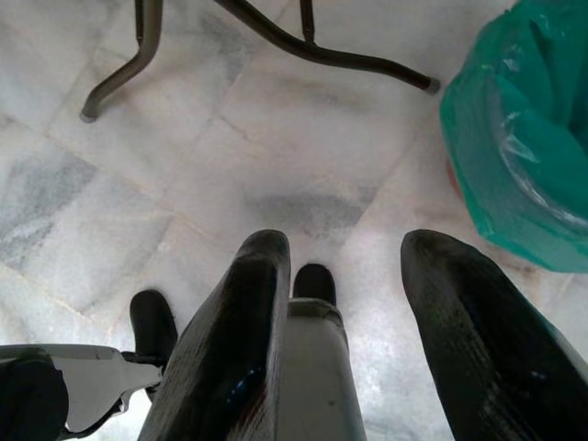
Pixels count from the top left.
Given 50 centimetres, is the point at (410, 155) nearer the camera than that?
No.
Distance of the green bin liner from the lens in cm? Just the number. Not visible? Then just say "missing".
35.3
